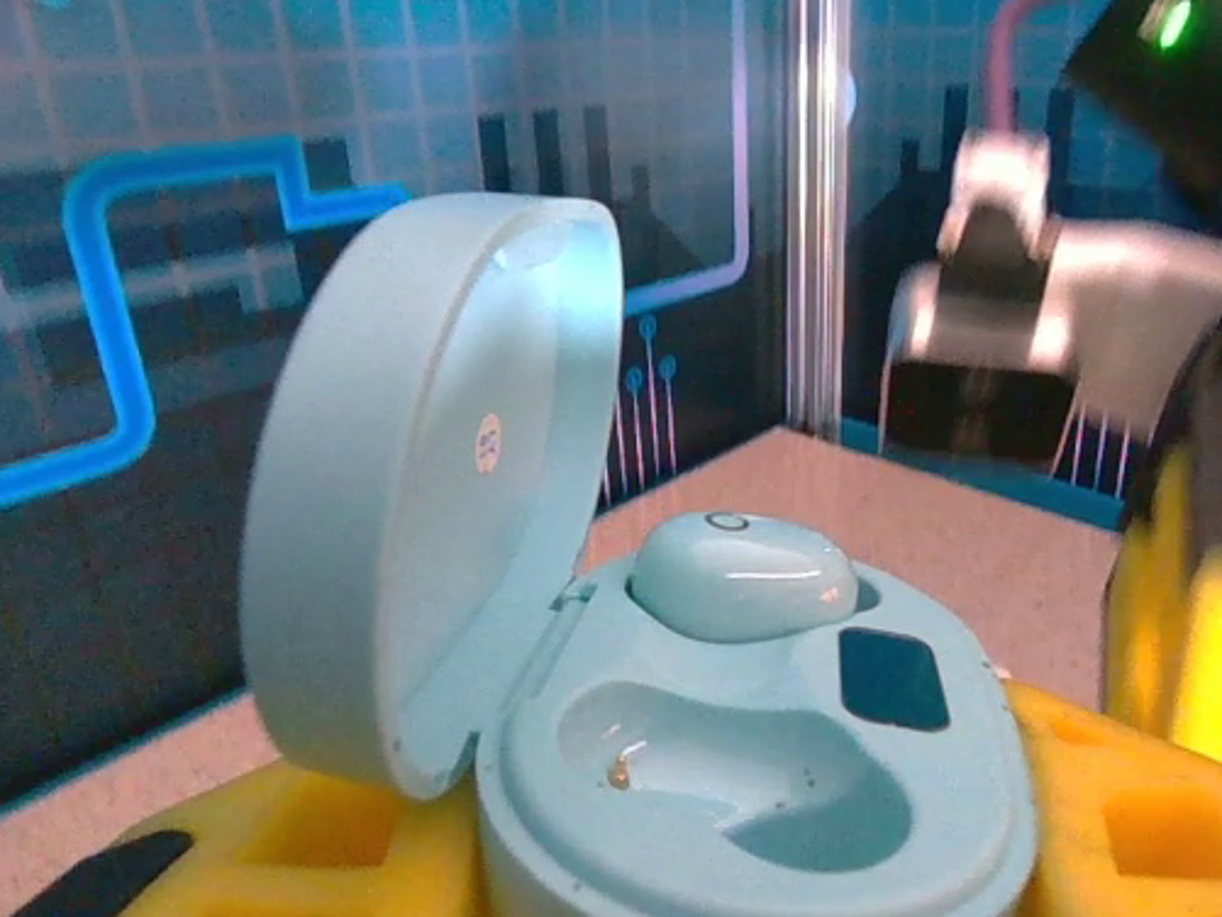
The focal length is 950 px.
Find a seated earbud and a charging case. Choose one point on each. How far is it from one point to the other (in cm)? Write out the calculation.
Seated earbud: at (740, 574), depth: about 8.2 cm
Charging case: at (769, 786), depth: about 6.5 cm
Offset in the image plane: about 1.2 cm
Depth offset = 8.2 - 6.5 = 1.7 cm
Distance = sqrt(offset in the image plane^2 + depth offset^2) = sqrt(1.2^2 + 1.7^2) = 2.1 cm
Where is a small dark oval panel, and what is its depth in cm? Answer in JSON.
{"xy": [891, 676], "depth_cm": 7.4}
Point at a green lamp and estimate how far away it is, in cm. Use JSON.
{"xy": [1167, 23], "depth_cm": 21.9}
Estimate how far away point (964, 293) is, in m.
0.200
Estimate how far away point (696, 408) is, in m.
0.813
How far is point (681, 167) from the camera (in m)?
0.732
